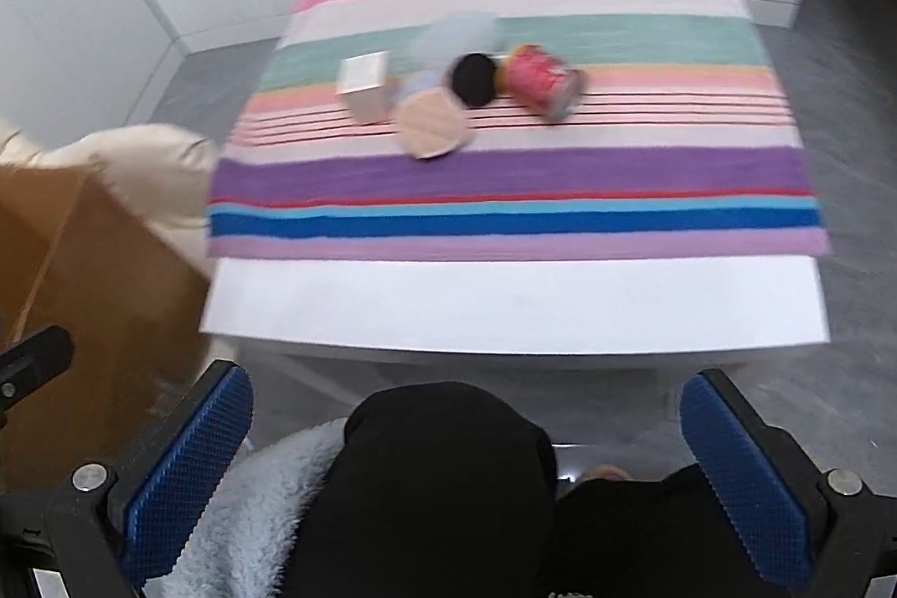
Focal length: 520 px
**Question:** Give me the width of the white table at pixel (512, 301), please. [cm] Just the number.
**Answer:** 7.6

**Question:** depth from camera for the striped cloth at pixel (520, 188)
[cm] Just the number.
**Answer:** 44.5

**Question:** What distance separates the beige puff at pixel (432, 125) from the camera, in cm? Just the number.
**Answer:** 46.7

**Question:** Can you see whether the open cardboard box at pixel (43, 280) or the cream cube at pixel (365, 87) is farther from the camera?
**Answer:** cream cube

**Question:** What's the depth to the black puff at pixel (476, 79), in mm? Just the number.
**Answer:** 479

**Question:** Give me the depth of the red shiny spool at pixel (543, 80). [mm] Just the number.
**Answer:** 441

